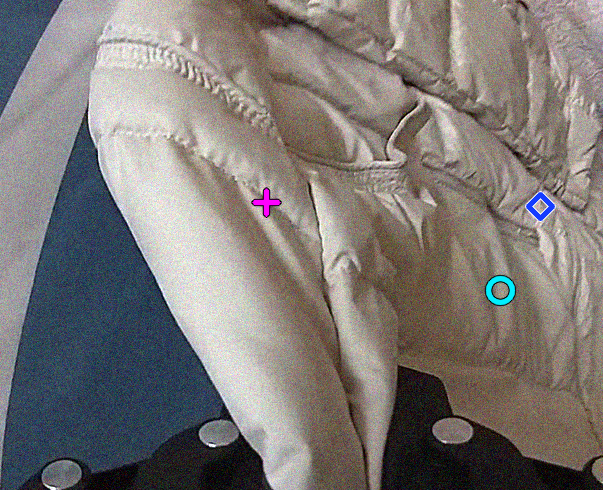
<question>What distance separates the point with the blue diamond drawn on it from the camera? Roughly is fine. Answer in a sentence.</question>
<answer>The distance between the lens and the point with the blue diamond drawn on it is 0.30 metres.</answer>
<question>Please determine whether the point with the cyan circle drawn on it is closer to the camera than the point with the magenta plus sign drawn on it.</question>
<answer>No</answer>
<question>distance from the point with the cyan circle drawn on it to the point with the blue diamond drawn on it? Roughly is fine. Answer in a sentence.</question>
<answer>The point with the blue diamond drawn on it lies at a distance from the point with the cyan circle drawn on it of about 0.10 metres.</answer>
